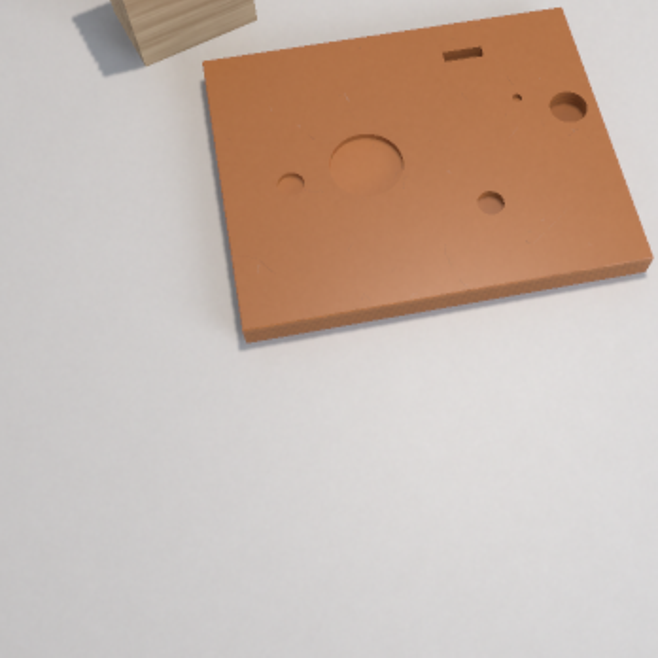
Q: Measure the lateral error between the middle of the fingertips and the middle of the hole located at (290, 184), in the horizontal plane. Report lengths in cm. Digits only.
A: 22.1
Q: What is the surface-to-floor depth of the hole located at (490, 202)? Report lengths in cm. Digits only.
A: 0.5
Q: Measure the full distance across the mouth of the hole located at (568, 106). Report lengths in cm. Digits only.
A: 1.9
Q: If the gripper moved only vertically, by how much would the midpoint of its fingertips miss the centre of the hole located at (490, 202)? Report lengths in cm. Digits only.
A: 21.7
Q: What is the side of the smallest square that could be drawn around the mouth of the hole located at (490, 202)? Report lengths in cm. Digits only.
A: 1.3
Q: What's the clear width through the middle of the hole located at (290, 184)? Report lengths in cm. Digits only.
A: 1.3
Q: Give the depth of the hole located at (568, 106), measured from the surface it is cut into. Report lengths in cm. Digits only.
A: 0.9
